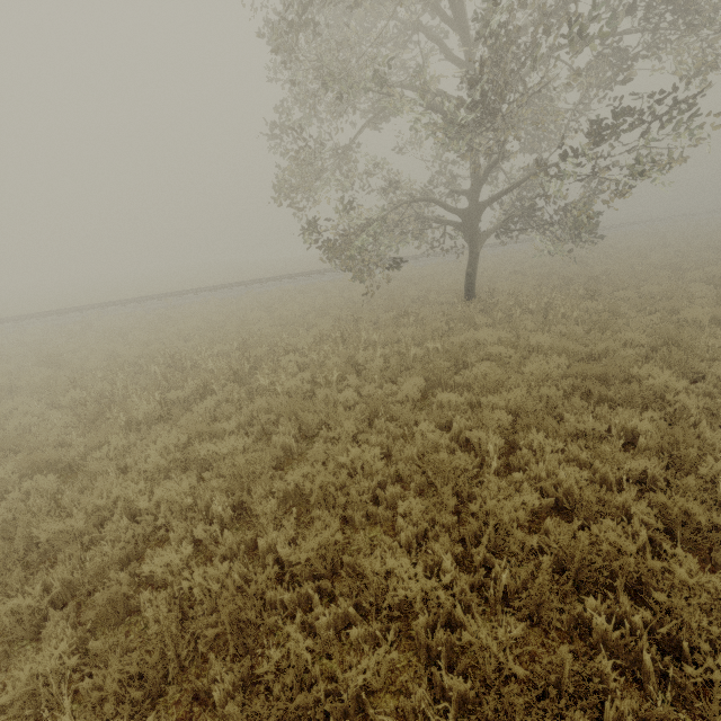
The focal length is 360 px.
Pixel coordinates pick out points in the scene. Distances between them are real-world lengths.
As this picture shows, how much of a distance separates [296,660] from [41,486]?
515 cm

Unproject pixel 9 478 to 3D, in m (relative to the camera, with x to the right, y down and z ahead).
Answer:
(-5.86, 1.97, 6.02)

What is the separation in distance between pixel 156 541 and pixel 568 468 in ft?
18.7

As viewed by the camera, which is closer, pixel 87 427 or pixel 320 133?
pixel 87 427

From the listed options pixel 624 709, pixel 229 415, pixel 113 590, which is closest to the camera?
pixel 624 709

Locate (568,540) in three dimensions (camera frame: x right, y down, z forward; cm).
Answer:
(229, 198, 398)

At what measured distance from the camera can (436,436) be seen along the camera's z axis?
6012mm

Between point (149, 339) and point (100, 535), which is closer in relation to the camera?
point (100, 535)

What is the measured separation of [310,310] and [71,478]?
11.4 meters

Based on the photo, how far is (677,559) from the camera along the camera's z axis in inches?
141

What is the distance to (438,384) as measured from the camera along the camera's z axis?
8.23 m

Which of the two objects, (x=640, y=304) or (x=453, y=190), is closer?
(x=640, y=304)

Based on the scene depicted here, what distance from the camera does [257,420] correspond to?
749 cm

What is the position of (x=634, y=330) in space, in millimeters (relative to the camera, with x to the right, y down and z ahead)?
(7164, -780, 9414)

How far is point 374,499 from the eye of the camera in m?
5.25

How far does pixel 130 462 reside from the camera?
20.7 ft

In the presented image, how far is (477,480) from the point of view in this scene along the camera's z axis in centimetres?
489

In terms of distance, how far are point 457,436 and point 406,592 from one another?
10.8 feet

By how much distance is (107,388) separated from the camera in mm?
9109

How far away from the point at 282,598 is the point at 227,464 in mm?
2662

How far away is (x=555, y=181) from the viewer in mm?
10008

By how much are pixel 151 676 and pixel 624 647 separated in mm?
4080

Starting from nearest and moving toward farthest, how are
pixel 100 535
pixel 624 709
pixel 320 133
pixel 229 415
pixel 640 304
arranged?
pixel 624 709 → pixel 100 535 → pixel 229 415 → pixel 640 304 → pixel 320 133
